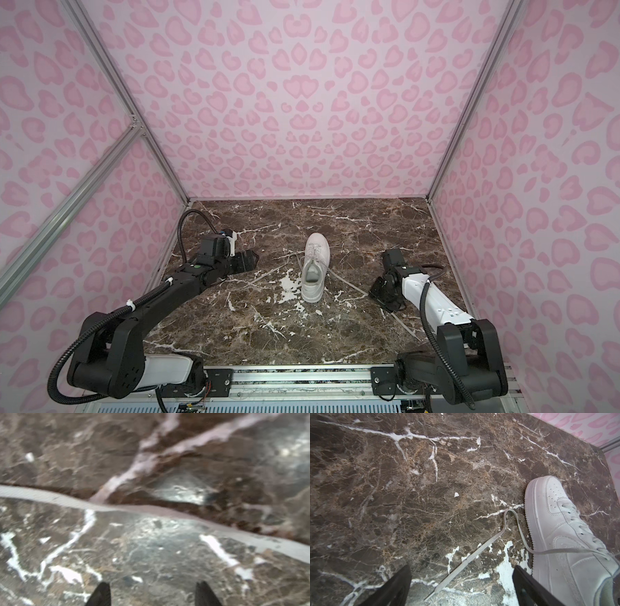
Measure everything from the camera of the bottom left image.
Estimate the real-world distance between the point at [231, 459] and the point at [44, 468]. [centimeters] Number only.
10.3
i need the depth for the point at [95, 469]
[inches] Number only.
4.4
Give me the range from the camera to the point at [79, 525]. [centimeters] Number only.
13.9
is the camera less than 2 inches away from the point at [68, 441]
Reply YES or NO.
NO
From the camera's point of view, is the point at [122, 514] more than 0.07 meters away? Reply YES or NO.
YES
